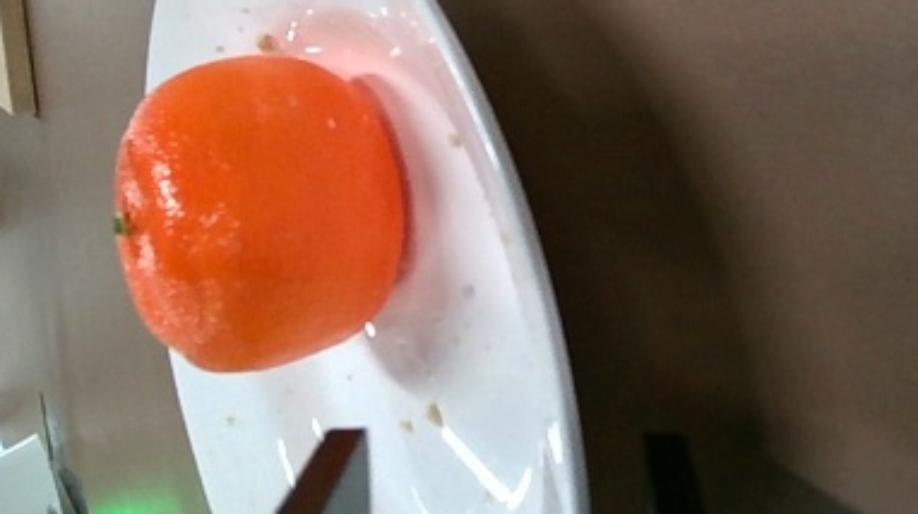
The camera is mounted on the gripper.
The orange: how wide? About 6.8cm.
